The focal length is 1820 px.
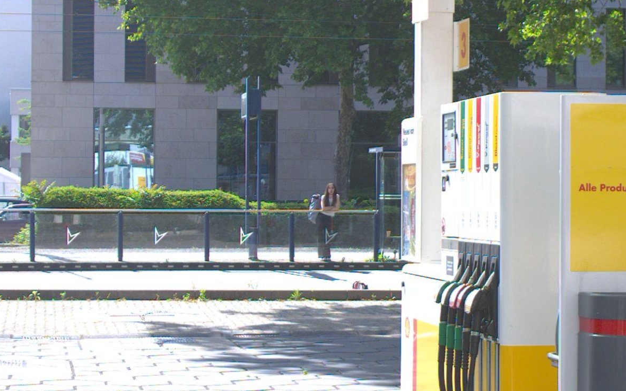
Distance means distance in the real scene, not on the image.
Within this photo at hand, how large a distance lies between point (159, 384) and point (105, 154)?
2355 inches

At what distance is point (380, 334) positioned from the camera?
20.0 m

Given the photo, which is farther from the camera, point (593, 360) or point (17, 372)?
point (17, 372)

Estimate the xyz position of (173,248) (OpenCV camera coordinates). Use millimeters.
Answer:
(-3351, 1277, 43758)

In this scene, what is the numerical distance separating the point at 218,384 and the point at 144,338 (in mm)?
5518

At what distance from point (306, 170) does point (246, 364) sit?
58462mm

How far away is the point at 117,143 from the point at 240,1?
461 inches

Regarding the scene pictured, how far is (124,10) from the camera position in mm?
73721

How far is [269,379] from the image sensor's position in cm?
1499

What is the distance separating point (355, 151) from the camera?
62908 mm

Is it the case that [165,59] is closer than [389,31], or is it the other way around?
[389,31]

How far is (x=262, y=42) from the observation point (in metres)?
63.6

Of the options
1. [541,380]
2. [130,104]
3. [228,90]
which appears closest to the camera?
[541,380]

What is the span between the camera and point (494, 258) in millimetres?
8824

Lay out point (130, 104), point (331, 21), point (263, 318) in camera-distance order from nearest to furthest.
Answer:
point (263, 318) → point (331, 21) → point (130, 104)

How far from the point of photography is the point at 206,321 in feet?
68.6

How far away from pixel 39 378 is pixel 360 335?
5.74 metres

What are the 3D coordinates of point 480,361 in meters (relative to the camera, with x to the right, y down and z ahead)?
(0.82, 0.80, 8.88)

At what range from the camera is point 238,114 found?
74.6 metres

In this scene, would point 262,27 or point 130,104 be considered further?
point 130,104

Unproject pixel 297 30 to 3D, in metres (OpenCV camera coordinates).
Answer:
(-0.49, -5.37, 59.63)

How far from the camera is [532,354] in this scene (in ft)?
28.0

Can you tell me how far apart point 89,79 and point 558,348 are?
6607 centimetres
